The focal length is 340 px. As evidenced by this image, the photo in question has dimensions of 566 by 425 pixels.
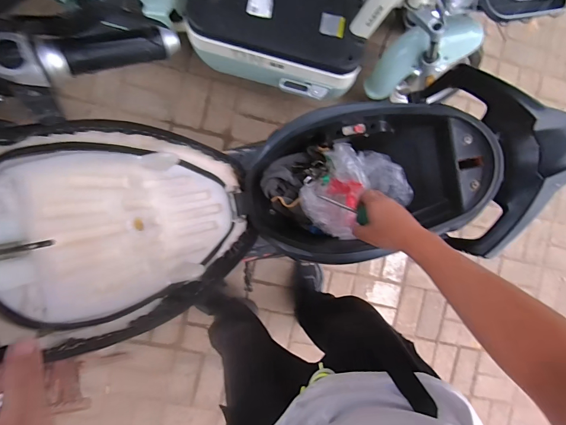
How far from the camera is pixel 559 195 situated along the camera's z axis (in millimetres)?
1246

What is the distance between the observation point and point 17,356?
0.868 feet

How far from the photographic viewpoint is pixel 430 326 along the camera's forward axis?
50.47 inches

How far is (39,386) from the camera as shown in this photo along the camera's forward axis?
266 mm

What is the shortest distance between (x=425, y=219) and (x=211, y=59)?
0.77m

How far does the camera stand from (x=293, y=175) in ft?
2.37

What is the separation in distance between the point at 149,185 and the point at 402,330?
3.648 ft

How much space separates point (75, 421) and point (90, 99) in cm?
107.1

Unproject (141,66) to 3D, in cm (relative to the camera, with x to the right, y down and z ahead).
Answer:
(-46.3, -48.4, 115.7)

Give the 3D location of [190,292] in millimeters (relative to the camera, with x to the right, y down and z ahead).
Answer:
(-148, 129, 559)

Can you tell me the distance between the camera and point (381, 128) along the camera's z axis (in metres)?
0.59

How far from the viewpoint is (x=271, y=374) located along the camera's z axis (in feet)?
2.25

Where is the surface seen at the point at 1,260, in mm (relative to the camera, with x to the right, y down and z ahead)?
(-232, 40, 300)

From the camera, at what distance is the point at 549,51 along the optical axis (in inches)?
50.24

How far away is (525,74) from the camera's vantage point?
1231mm

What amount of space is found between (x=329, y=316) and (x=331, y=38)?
0.78 meters

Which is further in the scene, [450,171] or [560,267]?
[560,267]

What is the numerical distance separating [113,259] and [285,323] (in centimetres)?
92.4

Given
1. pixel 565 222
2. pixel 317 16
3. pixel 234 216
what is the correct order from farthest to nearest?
1. pixel 565 222
2. pixel 317 16
3. pixel 234 216

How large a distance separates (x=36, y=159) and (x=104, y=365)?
44.03 inches

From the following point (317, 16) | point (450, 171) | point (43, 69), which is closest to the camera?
point (43, 69)

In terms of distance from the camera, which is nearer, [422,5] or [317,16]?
[422,5]

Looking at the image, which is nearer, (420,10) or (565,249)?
(420,10)
